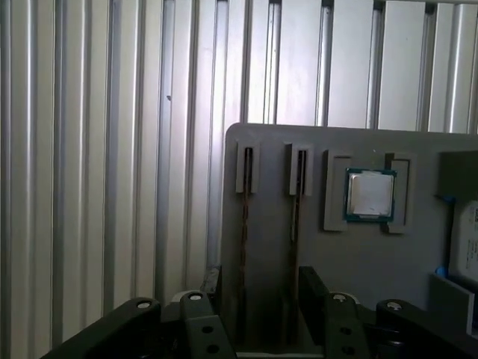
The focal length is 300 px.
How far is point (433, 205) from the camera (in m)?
0.220
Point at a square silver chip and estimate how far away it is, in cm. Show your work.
Location: (370, 188)
Edges: (369, 216), (371, 171)
Span in the image = sqrt((371 - 369)^2 + (216 - 171)^2) = 45 px
Real span ≈ 3.2 cm
Depth = focal length * real span / span in the image = 300 * 3.2 / 45 = 21.3 cm
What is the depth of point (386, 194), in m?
0.208
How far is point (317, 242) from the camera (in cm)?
22.0
